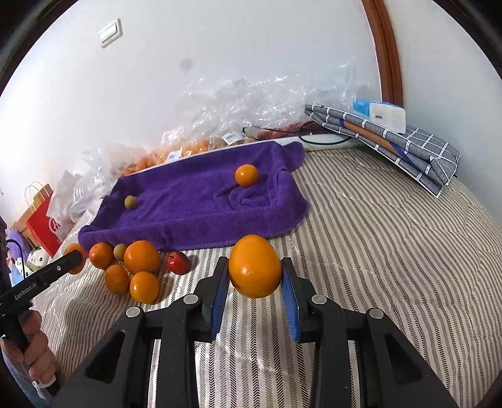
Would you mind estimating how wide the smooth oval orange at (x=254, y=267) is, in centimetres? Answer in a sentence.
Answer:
The smooth oval orange at (x=254, y=267) measures 3.0 centimetres across.
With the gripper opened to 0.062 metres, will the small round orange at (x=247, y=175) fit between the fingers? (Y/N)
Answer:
Y
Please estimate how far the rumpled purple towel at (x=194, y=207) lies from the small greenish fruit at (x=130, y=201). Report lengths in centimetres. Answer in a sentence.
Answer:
The distance separating the rumpled purple towel at (x=194, y=207) and the small greenish fruit at (x=130, y=201) is roughly 15.0 centimetres.
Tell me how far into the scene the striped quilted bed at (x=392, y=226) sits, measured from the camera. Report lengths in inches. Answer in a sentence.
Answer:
The distance between the lens and the striped quilted bed at (x=392, y=226) is 6.8 inches.
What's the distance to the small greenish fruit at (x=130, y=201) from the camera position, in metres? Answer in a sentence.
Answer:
Looking through the camera, the small greenish fruit at (x=130, y=201) is about 0.309 metres away.
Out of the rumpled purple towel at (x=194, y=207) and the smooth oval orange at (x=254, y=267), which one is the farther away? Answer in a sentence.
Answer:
Ranking the rumpled purple towel at (x=194, y=207) and the smooth oval orange at (x=254, y=267) by depth, the farther comes out as the rumpled purple towel.
